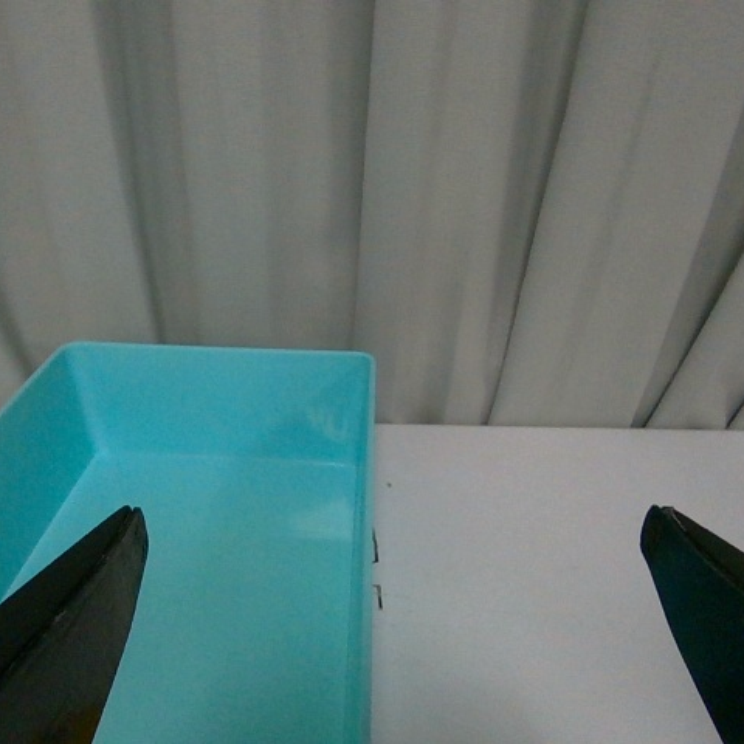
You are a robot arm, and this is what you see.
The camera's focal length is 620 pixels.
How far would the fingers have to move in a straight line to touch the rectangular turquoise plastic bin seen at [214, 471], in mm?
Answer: 415 millimetres
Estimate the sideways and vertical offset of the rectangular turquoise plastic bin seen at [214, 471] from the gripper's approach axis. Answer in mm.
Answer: left by 101 millimetres / down by 245 millimetres
